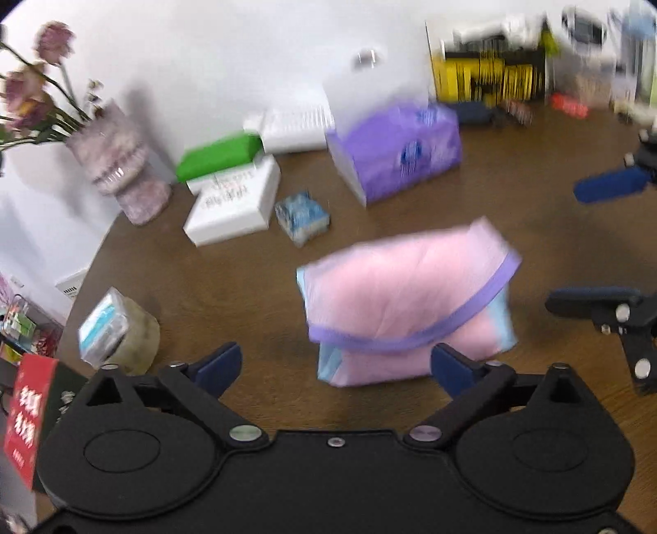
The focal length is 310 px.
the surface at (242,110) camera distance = 519 millimetres
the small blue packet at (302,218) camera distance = 352 millimetres
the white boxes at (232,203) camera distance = 389 millimetres
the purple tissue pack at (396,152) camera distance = 313 millimetres
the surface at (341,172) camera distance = 396 millimetres
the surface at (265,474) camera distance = 49 millimetres
